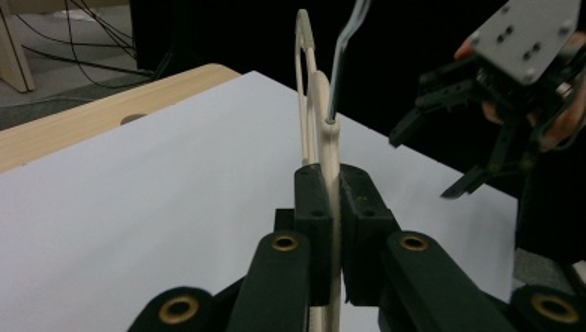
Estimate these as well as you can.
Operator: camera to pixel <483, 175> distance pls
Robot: 10.2 inches.
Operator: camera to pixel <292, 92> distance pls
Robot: 23.4 inches.
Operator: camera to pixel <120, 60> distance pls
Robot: 73.9 inches.
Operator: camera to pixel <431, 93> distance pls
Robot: 11.5 inches.
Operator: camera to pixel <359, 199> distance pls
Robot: 3.4 inches.
